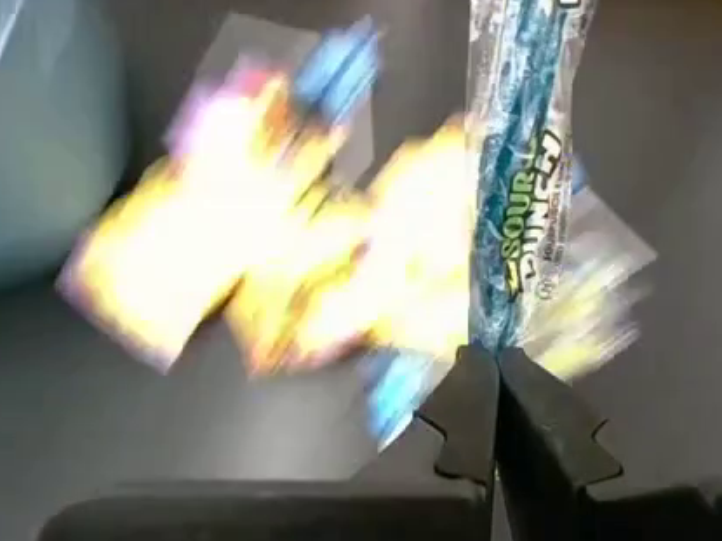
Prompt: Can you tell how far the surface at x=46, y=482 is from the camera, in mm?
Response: Its depth is about 279mm.

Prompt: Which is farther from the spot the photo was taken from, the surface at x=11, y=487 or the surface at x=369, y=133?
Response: The surface at x=369, y=133 sits farther back.

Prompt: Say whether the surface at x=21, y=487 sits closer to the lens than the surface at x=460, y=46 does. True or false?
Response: True

